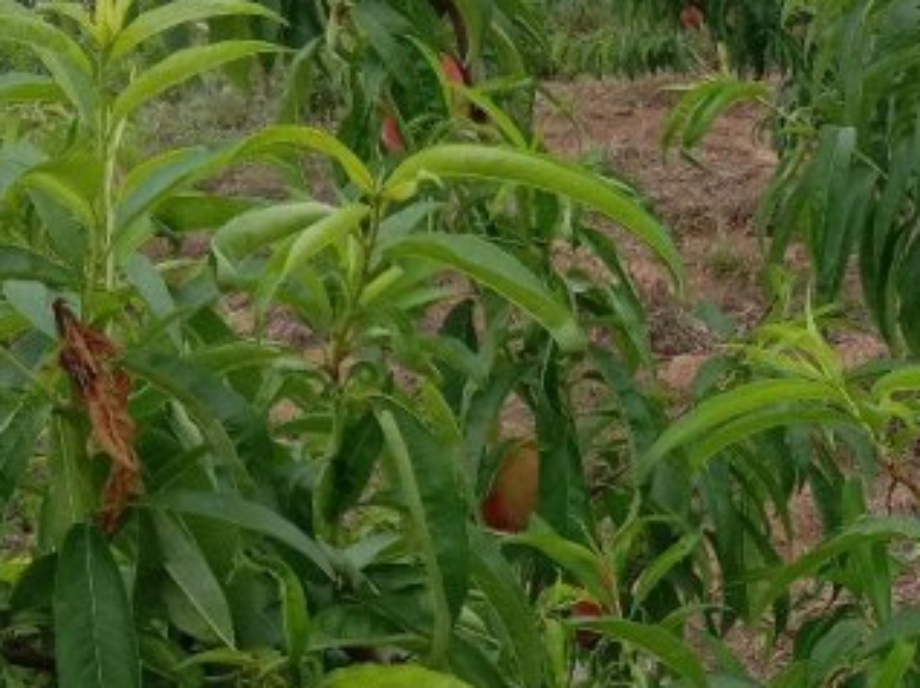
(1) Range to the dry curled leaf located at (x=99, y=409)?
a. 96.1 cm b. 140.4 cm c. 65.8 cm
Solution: a
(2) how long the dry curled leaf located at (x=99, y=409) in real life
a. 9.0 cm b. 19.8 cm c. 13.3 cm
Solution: a
